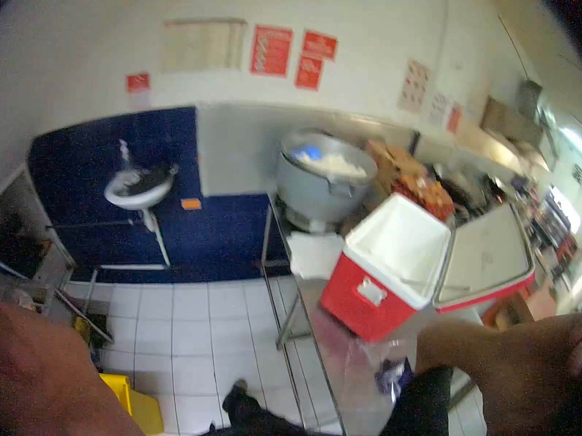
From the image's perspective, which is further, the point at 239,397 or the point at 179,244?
the point at 179,244

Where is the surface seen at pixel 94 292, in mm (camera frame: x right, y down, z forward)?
(-1670, 653, 1285)

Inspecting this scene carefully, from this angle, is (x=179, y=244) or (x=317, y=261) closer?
(x=317, y=261)

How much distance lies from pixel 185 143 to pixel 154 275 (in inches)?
48.47

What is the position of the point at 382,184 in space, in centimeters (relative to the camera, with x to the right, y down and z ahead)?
(51.7, -18.6, 118.2)

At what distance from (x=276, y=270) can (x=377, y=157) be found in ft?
3.75

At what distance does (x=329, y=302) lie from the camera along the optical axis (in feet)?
2.62

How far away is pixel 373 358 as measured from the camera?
67.2 cm

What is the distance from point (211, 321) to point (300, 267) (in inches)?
39.80

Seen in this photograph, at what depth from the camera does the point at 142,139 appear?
101.0cm

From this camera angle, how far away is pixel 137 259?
151.3 cm

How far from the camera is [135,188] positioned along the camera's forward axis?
1049 millimetres

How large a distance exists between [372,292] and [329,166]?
0.73 metres

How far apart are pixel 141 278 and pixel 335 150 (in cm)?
186.8

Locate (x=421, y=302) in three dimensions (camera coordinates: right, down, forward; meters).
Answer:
(0.358, 0.227, 0.505)

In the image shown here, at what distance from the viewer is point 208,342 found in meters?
1.36

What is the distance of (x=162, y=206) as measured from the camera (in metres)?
1.35

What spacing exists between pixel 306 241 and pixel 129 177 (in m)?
1.06

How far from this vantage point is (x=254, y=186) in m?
1.44

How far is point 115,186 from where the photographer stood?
100.3 cm
